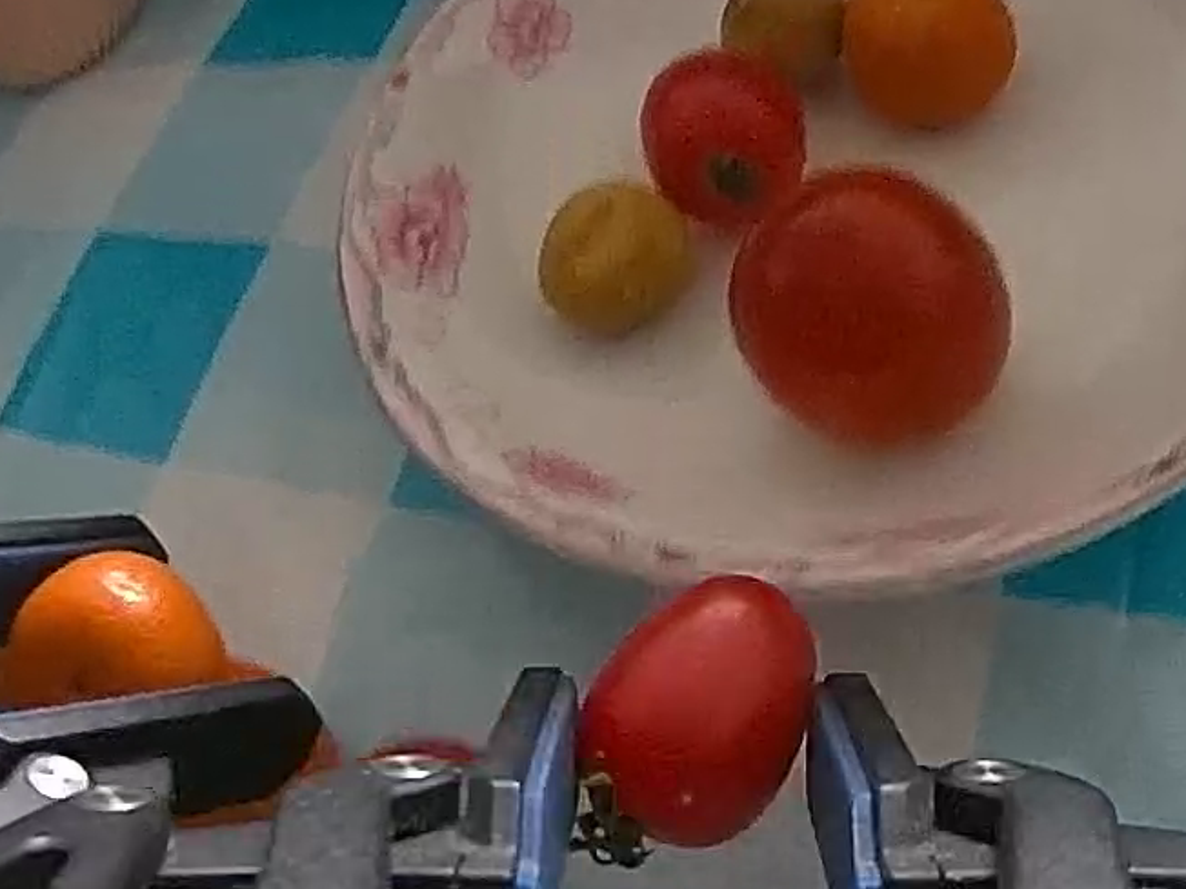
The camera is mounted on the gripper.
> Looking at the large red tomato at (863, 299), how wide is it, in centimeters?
approx. 3.9 cm
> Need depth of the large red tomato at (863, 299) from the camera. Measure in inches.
approx. 7.5 in
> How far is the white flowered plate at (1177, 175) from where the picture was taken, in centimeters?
approx. 22.5 cm
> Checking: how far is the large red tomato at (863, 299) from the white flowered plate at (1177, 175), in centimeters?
approx. 7.4 cm
